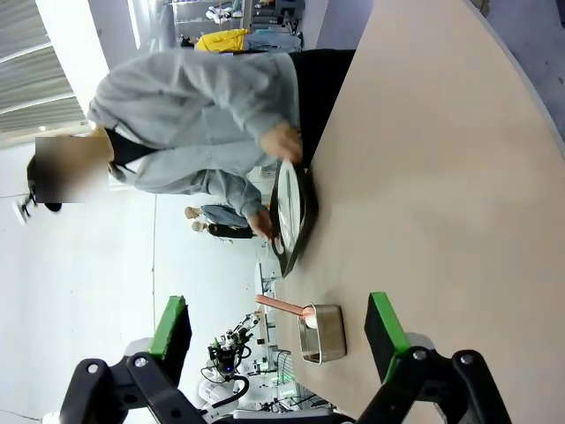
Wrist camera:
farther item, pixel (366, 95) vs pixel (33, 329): Pixel (33, 329)
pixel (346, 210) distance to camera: 58 cm
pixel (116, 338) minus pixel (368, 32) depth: 440 cm
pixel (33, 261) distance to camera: 475 cm
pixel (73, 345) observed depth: 458 cm
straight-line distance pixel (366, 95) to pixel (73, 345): 620 cm
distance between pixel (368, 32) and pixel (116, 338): 588 cm
